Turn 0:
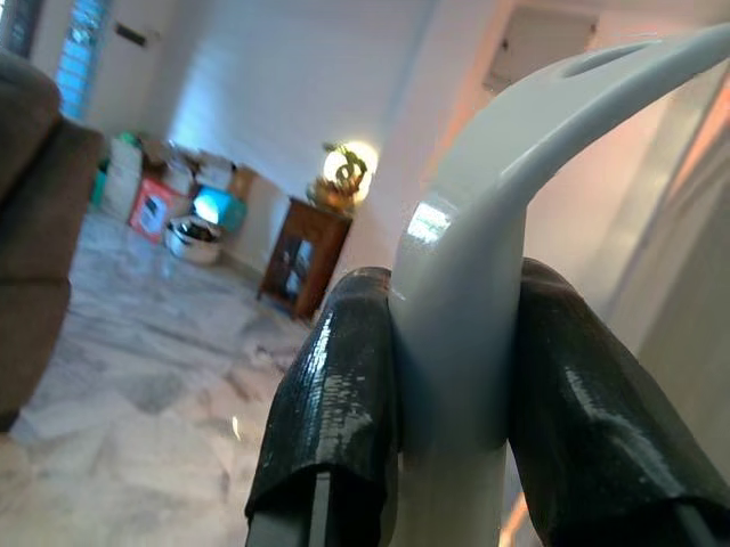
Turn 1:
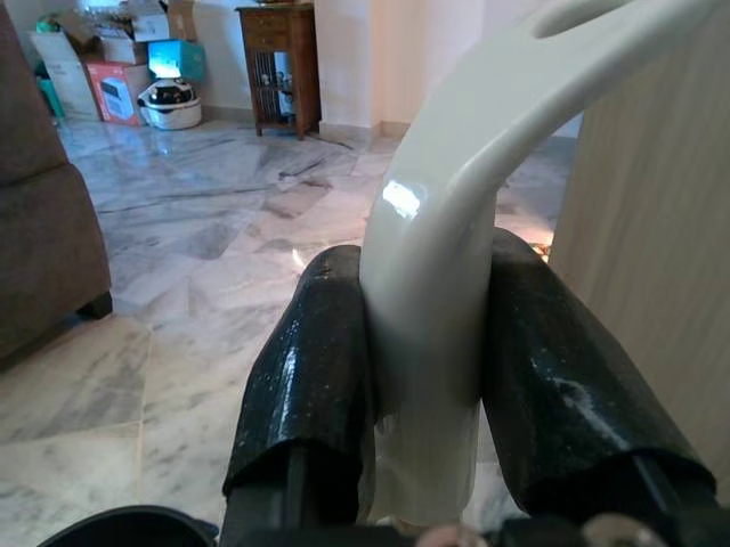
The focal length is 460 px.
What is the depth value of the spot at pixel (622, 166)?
about 53.5 centimetres

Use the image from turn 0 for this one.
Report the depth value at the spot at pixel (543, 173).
about 6.2 centimetres

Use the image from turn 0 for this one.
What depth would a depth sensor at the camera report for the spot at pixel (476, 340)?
about 6.9 centimetres

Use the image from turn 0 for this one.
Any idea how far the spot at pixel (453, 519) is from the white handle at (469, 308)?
about 4.5 centimetres

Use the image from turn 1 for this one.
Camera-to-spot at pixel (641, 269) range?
about 57.9 centimetres

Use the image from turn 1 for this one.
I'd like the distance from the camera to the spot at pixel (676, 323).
about 58.7 centimetres

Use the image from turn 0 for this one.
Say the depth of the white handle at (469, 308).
about 6.7 centimetres

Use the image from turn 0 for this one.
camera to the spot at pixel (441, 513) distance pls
about 8.5 centimetres

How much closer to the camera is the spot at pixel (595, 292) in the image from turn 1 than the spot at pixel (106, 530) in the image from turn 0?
36.5 centimetres

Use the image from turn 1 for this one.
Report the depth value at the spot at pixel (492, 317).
about 6.8 centimetres

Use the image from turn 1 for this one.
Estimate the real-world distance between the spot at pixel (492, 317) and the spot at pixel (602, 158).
about 56.0 centimetres

